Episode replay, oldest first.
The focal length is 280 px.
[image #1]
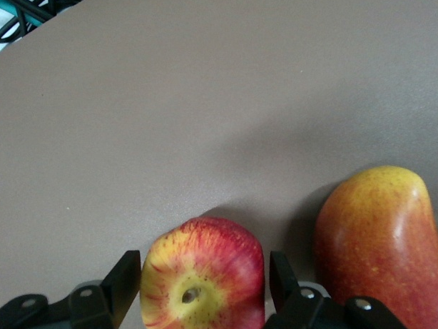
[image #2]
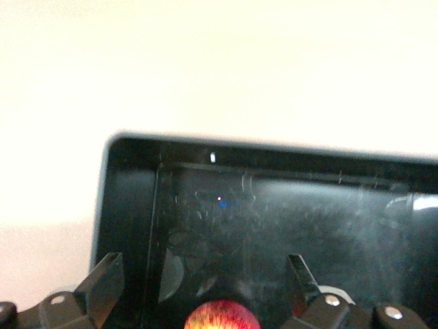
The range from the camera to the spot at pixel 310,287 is 0.117 meters.
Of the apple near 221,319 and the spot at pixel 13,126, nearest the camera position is the apple near 221,319.
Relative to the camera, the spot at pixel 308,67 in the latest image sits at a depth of 0.280 meters.
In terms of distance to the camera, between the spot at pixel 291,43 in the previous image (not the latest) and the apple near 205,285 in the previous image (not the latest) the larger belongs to the spot at pixel 291,43 in the previous image (not the latest).
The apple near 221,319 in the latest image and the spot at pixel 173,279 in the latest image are 0.071 meters apart.
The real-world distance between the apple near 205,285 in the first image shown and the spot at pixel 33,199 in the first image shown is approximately 0.167 meters.
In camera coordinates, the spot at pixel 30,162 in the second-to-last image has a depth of 0.220 meters.
